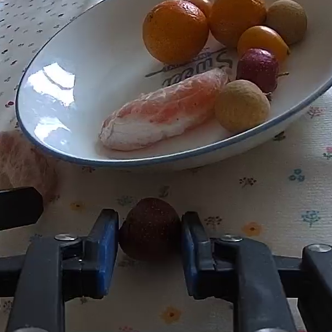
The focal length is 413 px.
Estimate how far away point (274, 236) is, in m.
0.155
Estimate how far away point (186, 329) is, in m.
0.138
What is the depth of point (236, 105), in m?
0.184
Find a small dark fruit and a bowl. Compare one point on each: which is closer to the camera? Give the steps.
Small dark fruit: at (150, 227), depth ≈ 12.9 cm
Bowl: at (85, 143), depth ≈ 22.2 cm
Comparison: 12.9 < 22.2
Answer: small dark fruit
